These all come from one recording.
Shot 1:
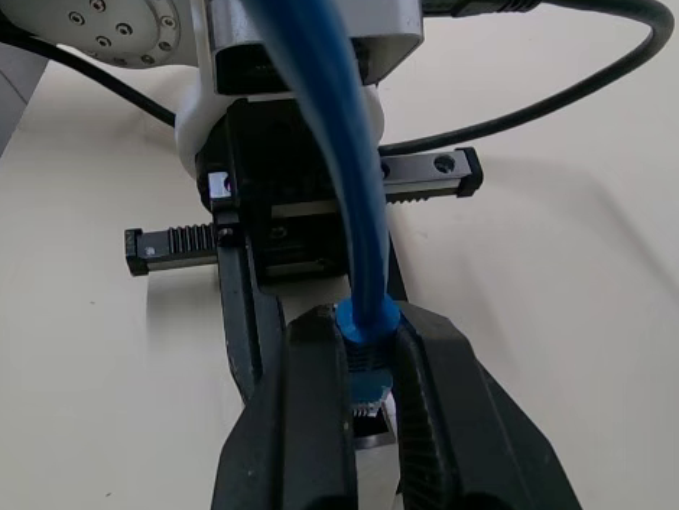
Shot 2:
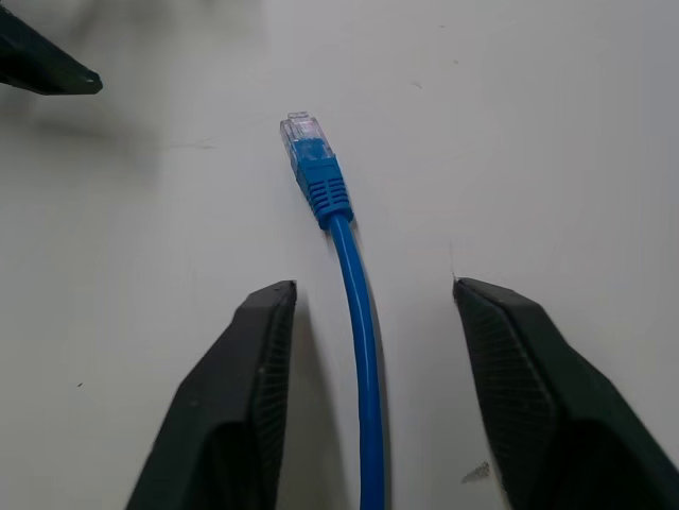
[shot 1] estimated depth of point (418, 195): 170 mm
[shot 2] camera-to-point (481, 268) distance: 117 mm
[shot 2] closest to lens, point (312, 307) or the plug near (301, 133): point (312, 307)
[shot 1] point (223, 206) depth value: 143 mm
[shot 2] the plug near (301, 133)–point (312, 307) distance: 57 mm
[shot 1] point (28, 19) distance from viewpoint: 208 mm
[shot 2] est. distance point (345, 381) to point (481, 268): 50 mm
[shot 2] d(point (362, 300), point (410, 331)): 16 mm
